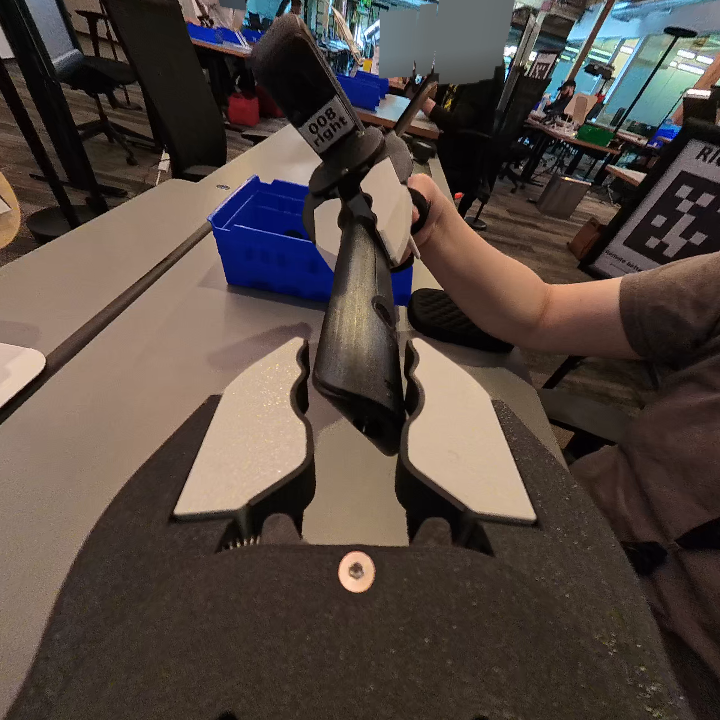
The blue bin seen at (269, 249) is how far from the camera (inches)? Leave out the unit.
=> 16.4
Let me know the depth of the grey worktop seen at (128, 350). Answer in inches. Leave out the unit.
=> 13.8
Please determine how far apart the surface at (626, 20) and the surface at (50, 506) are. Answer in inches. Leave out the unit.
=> 327.0
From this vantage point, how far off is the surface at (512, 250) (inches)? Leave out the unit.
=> 107.5
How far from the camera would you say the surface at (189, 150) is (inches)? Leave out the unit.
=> 44.0
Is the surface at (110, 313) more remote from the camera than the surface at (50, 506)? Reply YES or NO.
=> YES.
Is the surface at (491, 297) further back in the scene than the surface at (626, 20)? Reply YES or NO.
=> NO.
